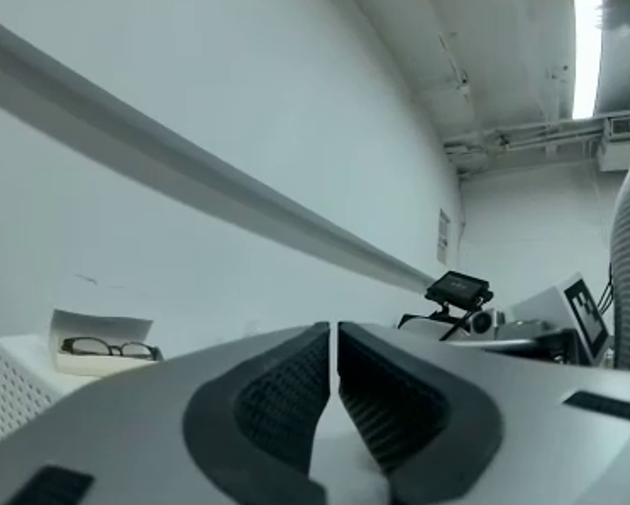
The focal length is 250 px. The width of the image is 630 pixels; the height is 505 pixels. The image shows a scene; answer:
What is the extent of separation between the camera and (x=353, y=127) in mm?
1308

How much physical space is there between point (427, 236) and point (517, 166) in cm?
199.5

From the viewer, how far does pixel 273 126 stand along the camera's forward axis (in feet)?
3.030

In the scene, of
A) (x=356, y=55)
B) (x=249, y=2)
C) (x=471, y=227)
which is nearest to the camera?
(x=249, y=2)

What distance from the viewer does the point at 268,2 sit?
801mm

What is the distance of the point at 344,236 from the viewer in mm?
1423

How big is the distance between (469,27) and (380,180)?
1526 mm

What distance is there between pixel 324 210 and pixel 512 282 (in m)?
2.620

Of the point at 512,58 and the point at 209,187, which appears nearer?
the point at 209,187

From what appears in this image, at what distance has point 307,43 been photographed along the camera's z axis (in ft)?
3.268

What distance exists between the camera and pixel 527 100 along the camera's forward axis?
1.761 meters

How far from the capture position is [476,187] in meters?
3.093

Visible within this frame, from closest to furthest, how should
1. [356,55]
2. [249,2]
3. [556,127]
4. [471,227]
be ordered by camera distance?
1. [249,2]
2. [356,55]
3. [556,127]
4. [471,227]

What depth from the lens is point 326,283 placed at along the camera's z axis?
1451mm

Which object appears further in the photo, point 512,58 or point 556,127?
point 556,127

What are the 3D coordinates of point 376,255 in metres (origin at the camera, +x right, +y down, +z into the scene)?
(0.418, 0.025, 1.721)

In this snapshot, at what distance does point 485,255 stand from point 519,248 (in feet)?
1.367

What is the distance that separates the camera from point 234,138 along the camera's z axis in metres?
0.808

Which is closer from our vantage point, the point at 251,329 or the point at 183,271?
the point at 183,271

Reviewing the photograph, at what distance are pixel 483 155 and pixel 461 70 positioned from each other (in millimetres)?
1456

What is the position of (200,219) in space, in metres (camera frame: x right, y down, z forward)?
(-0.427, -0.111, 0.914)

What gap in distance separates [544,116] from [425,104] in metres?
1.391

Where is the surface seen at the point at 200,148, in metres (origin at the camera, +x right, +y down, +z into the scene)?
(-0.374, -0.320, 0.740)
